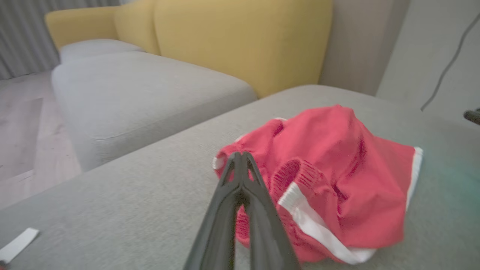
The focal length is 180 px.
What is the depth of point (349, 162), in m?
0.195
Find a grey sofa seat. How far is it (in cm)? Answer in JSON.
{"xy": [134, 96], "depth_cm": 50.6}
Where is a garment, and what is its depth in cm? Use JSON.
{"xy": [339, 173], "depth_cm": 19.2}
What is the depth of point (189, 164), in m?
0.249
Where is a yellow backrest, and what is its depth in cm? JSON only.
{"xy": [257, 39], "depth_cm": 63.6}
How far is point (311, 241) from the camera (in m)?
0.132
